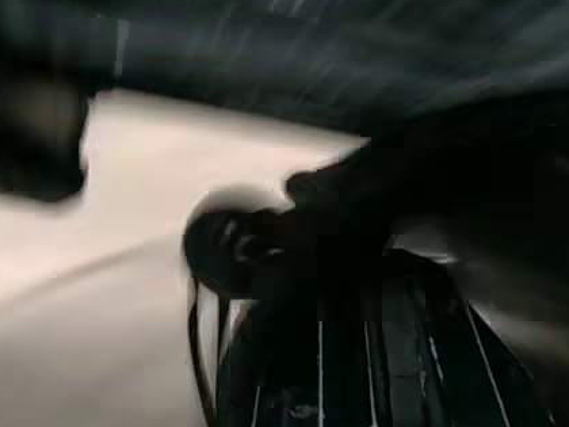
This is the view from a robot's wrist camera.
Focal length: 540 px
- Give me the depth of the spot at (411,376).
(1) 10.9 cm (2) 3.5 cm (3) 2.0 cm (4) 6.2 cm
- 4
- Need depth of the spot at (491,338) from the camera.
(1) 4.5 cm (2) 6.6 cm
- 2
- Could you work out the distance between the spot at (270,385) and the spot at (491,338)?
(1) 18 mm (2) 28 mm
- 2
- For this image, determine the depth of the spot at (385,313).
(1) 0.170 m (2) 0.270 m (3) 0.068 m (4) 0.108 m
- 3
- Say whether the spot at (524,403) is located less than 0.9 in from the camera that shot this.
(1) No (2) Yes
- 1
